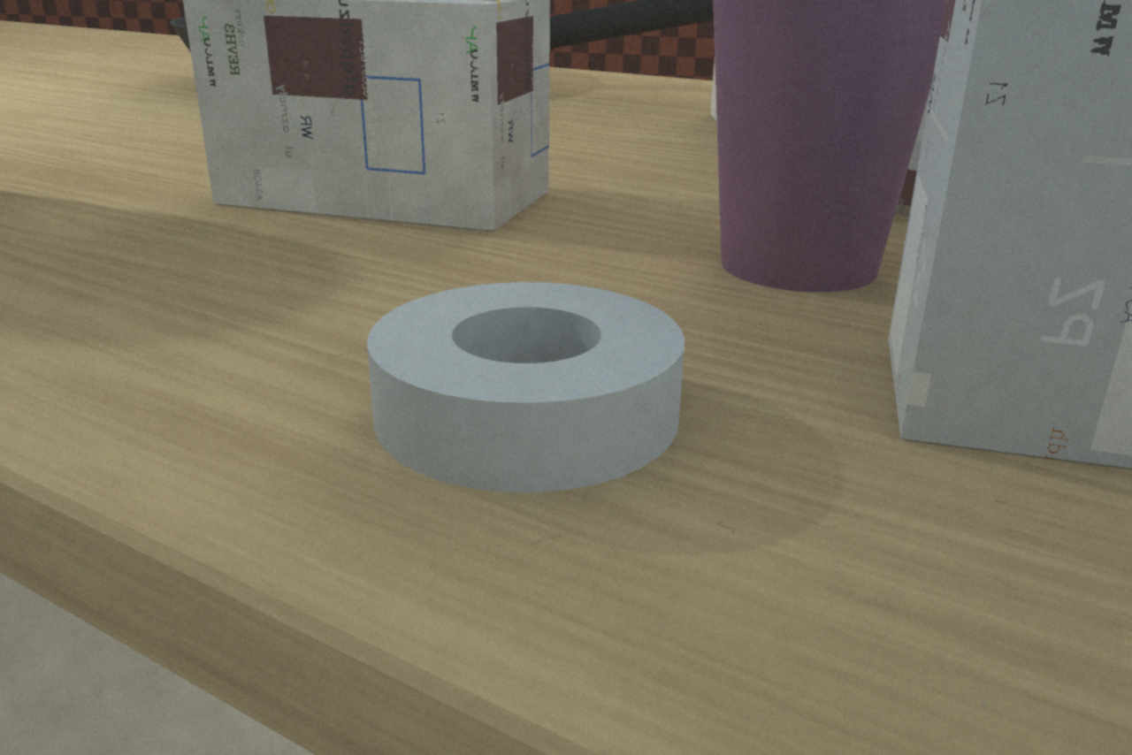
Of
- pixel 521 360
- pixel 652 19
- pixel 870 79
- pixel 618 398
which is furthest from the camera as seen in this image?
pixel 652 19

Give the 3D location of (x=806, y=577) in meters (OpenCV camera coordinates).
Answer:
(0.040, 0.033, 0.153)

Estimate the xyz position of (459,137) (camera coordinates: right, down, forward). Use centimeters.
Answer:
(-3.7, -8.4, 32.6)

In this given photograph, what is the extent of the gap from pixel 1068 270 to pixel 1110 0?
4.7 centimetres

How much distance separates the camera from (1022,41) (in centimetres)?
16.1

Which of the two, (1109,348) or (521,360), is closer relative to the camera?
(1109,348)

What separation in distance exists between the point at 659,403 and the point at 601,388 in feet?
0.05

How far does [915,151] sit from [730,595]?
0.834 ft

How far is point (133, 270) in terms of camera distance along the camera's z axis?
293mm

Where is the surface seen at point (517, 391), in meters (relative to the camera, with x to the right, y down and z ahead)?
(-0.009, 0.003, 0.172)

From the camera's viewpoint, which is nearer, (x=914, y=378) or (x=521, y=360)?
(x=914, y=378)

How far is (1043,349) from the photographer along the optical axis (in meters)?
0.18

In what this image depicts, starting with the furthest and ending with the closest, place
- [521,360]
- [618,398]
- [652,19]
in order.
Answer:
[652,19]
[521,360]
[618,398]

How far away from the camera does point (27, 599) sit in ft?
3.55

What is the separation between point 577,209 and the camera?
368 mm

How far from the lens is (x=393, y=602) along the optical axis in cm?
14.6

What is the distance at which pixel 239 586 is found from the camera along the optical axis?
0.15 meters

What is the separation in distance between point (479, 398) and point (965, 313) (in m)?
0.10

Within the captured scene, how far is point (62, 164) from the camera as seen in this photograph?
431 mm

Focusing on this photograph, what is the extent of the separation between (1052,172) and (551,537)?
11.2 centimetres

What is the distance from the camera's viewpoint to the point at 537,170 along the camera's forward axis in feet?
1.23

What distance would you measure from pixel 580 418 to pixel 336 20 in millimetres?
216
